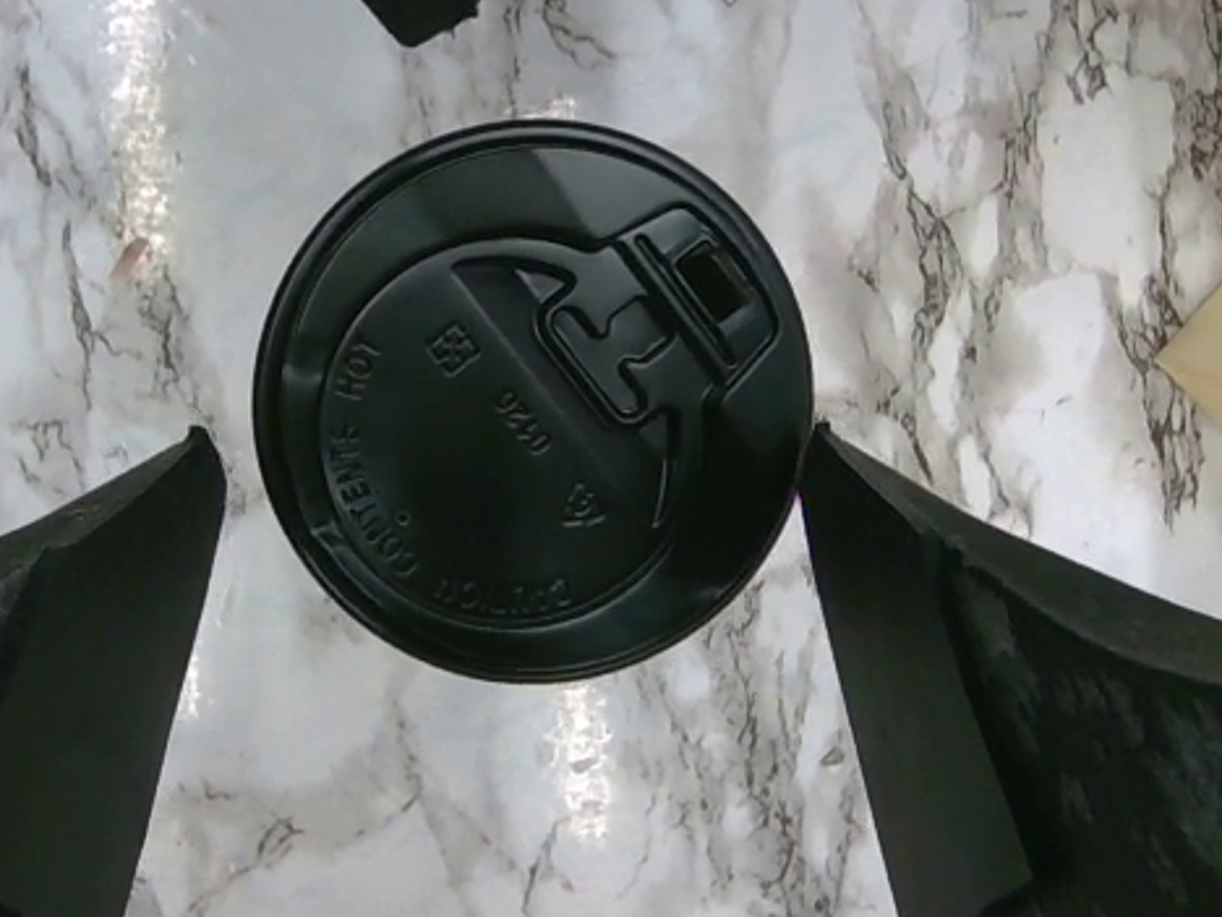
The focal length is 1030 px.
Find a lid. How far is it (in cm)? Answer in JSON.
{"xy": [533, 377], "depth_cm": 15.2}
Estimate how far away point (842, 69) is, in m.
0.281
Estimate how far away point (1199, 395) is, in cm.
28.7
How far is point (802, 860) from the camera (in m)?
0.283
